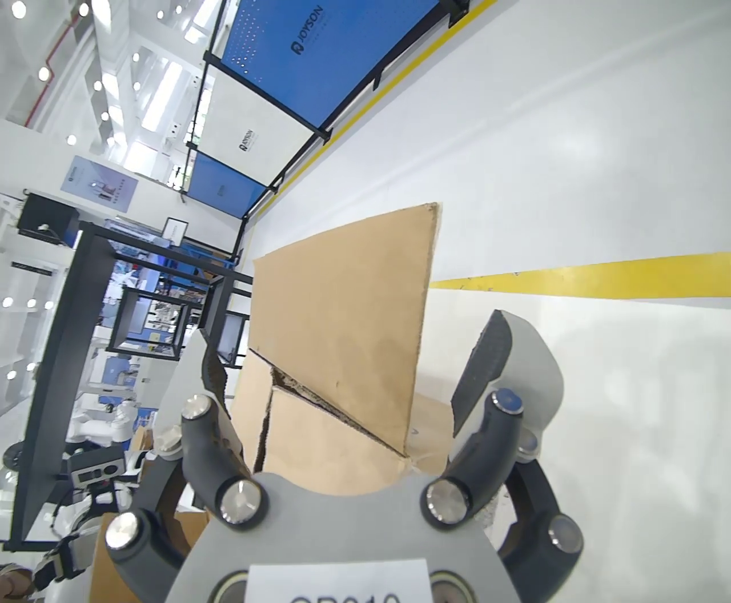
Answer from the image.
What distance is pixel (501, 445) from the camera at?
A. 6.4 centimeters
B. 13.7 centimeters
A.
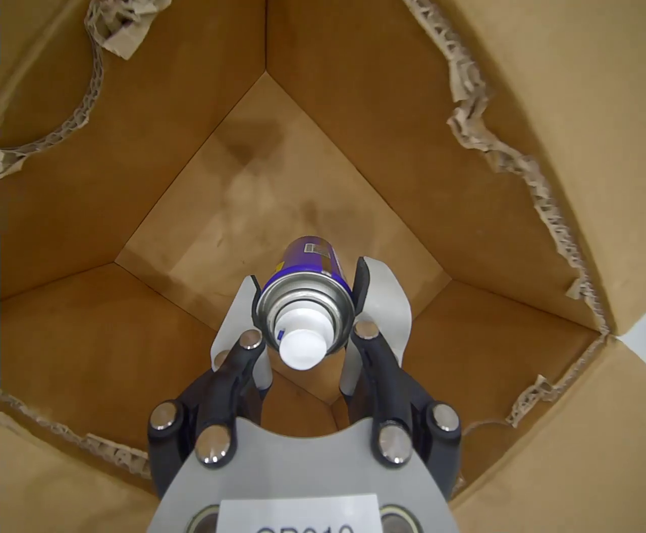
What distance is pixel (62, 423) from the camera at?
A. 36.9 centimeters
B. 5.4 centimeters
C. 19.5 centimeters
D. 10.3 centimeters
D.
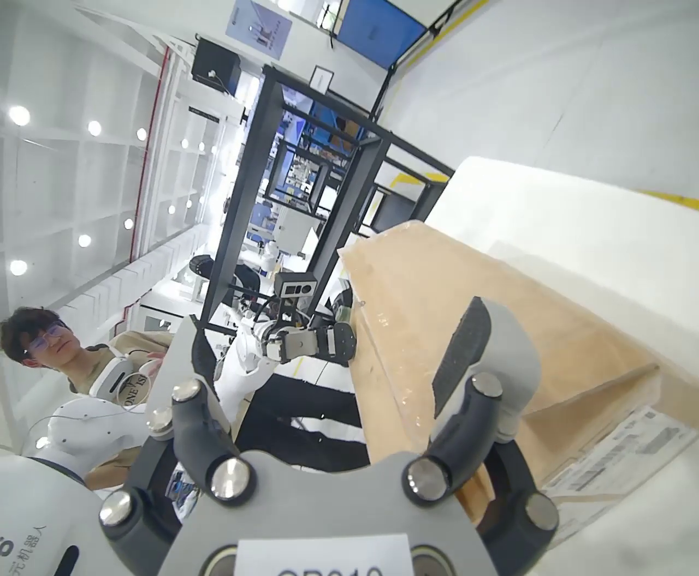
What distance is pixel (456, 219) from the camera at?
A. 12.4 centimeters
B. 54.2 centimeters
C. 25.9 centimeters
B.
